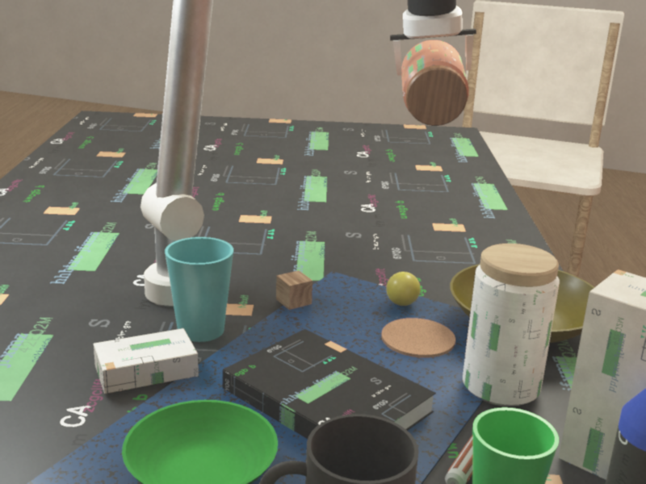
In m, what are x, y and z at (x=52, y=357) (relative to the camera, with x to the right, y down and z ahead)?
(-0.296, 0.127, 0.896)

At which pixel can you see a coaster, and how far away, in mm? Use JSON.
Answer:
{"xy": [418, 337], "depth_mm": 956}

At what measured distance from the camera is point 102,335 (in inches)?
37.21

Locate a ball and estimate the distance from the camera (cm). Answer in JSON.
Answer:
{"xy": [403, 289], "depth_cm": 101.2}

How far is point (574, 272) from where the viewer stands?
2184mm

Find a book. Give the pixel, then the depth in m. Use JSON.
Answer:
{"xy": [323, 385], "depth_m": 0.820}

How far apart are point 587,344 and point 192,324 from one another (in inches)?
17.16

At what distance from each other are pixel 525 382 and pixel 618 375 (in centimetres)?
13.2

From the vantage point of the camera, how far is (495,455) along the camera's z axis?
24.54 inches

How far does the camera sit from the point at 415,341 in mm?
947

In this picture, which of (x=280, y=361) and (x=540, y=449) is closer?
(x=540, y=449)

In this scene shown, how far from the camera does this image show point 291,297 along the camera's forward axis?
1010 millimetres

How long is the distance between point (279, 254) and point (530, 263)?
1.511ft

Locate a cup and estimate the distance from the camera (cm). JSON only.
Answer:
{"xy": [199, 285], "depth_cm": 90.2}

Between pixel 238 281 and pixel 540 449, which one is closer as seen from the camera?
pixel 540 449

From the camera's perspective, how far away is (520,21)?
2.372m

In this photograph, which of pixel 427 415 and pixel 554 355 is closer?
pixel 427 415

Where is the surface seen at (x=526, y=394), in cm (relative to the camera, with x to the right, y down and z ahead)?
(20.8, 15.6, 83.2)

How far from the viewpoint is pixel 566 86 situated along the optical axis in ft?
7.862

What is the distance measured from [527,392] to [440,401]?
0.290 ft

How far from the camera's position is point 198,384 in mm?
854
